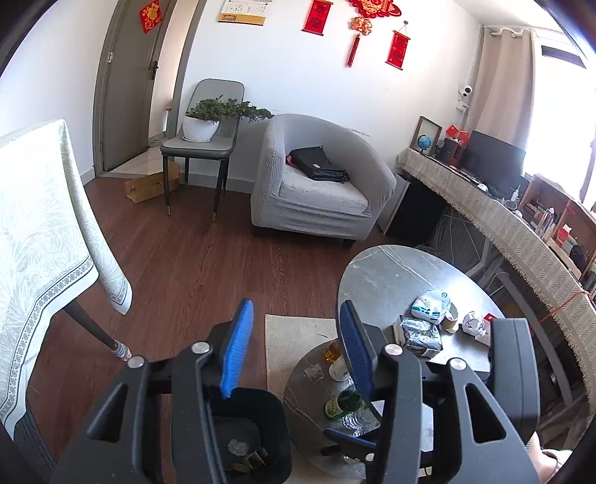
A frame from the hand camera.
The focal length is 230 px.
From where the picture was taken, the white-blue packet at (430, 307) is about 31.7 centimetres away.
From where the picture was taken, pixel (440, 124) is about 143.2 centimetres away.
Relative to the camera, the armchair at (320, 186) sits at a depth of 115.4 centimetres.
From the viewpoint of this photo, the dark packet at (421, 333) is 26.7 centimetres away.
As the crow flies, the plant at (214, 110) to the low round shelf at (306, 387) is 124.7 centimetres.
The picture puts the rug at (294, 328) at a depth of 86.3 centimetres.
